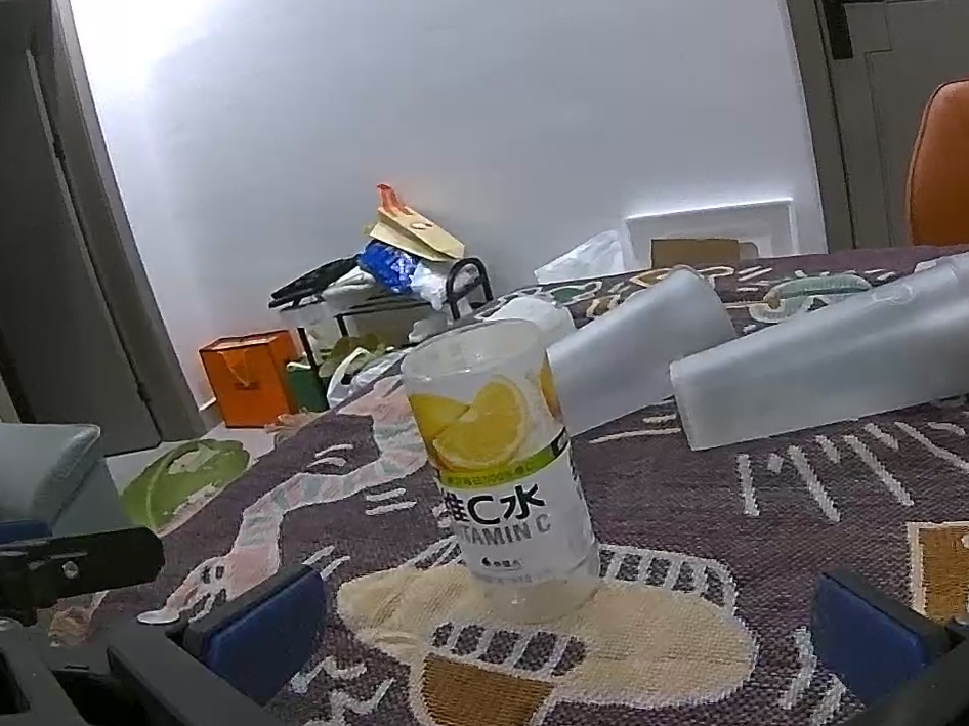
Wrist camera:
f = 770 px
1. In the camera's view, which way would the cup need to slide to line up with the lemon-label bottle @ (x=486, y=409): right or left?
left
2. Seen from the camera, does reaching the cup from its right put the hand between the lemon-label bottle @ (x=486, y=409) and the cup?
no
